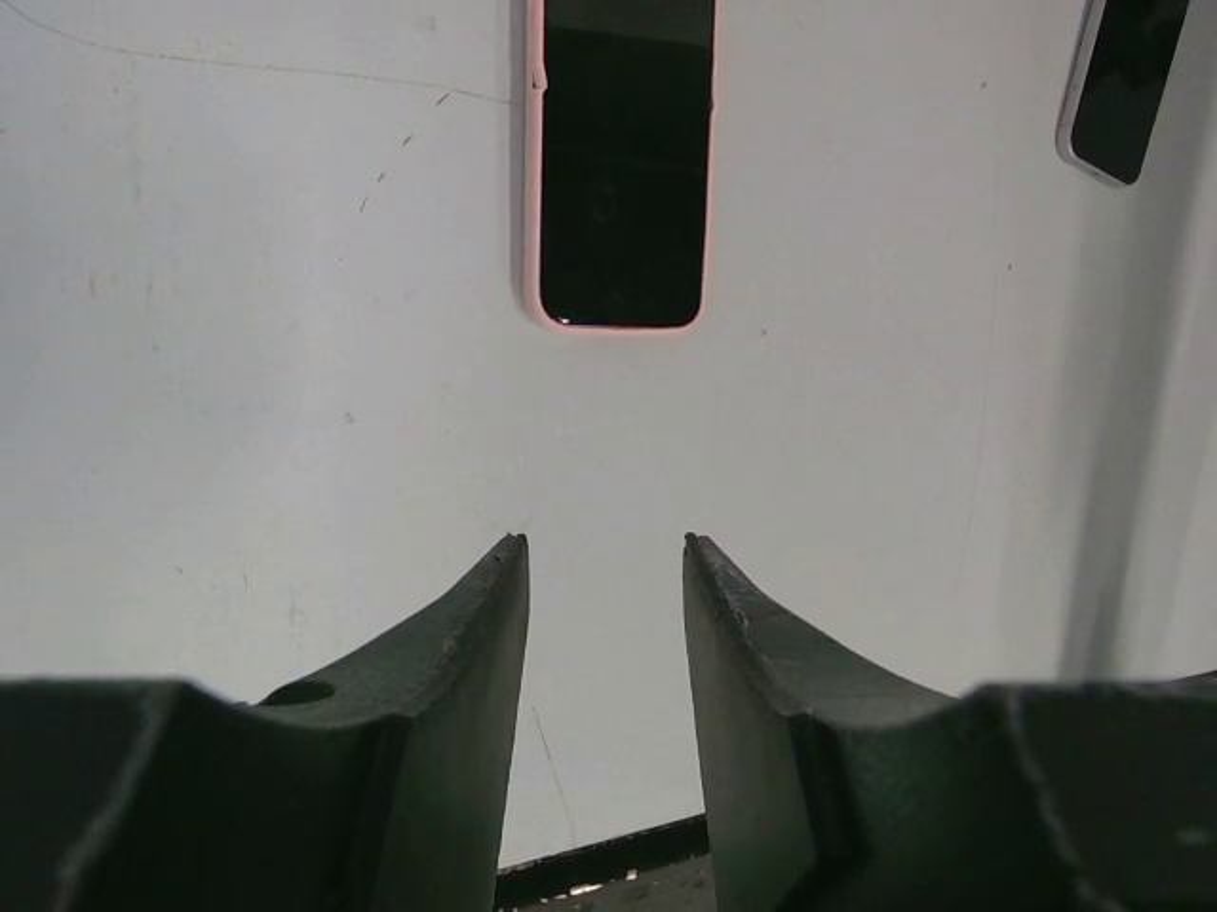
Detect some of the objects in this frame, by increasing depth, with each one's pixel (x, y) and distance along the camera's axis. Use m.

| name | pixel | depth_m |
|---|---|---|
| pink smartphone | [620, 101] | 0.272 |
| silver smartphone | [1124, 56] | 0.403 |

